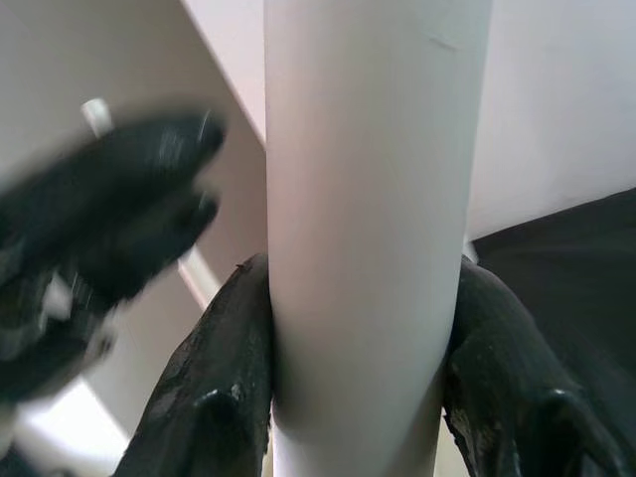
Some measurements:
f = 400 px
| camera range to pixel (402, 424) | 6.9 cm |
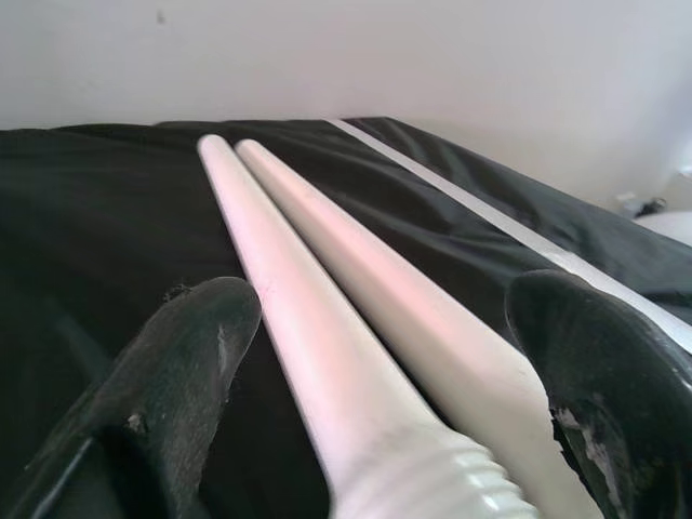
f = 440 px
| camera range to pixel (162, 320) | 7.2 cm |
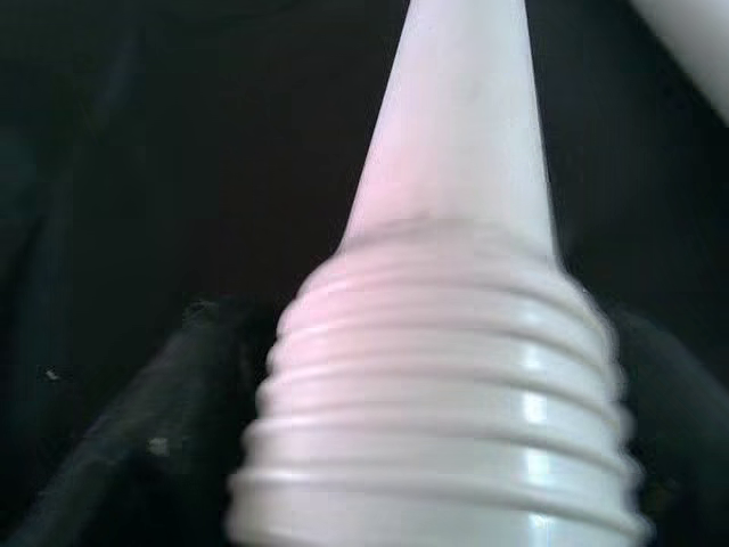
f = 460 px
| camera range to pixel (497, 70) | 8.6 cm |
